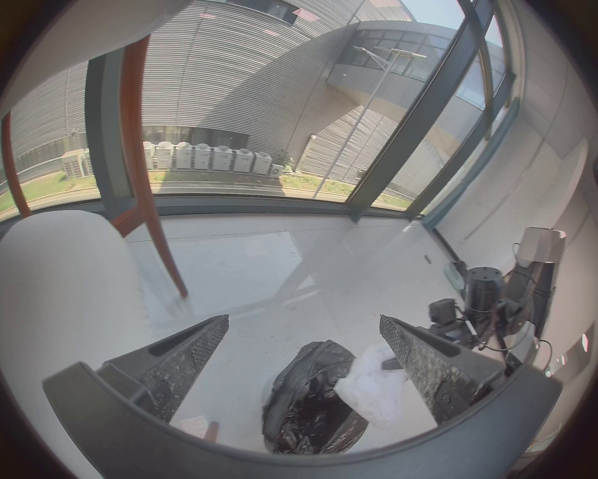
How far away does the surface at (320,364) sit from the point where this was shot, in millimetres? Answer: Approximately 268 mm.
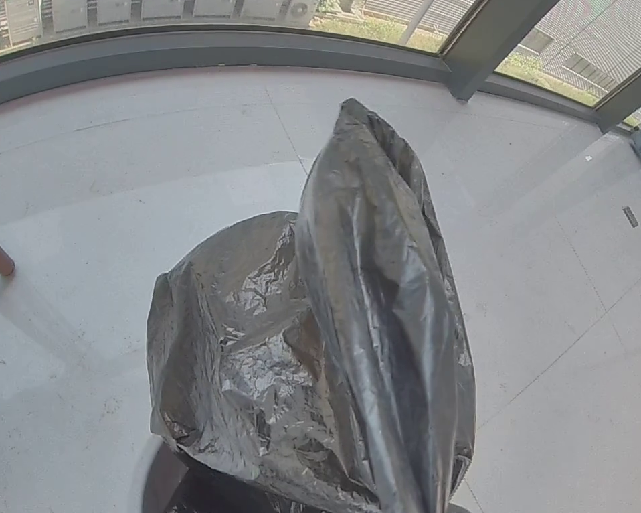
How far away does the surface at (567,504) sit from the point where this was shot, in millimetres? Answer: Approximately 485 mm.
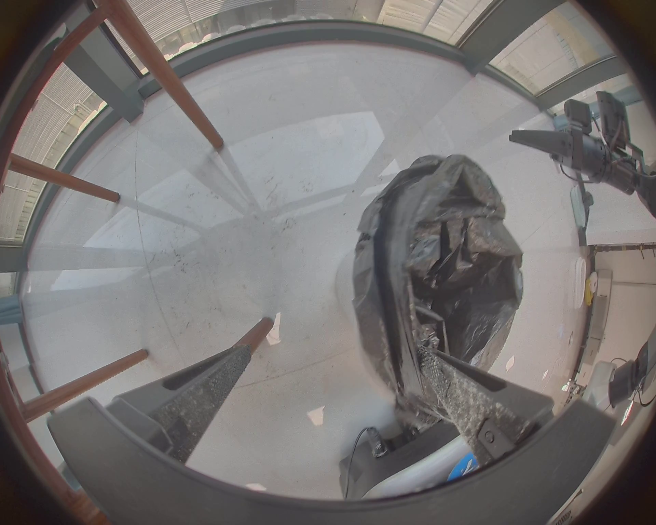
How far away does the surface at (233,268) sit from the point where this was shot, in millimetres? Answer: Approximately 324 mm.
